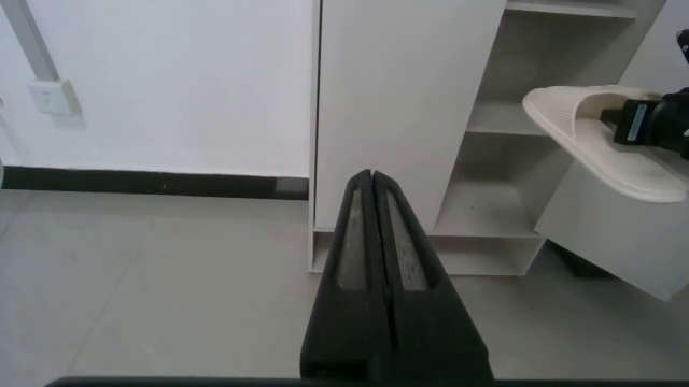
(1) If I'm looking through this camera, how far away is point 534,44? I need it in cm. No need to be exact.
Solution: That's 63 cm.
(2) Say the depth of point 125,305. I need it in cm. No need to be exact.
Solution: 60 cm from the camera.
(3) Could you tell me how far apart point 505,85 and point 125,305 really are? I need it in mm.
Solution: I'd say 817 mm.
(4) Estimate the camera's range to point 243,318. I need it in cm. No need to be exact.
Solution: The depth is 60 cm.
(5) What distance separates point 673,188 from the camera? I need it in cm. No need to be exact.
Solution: About 28 cm.
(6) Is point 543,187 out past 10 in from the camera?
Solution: Yes
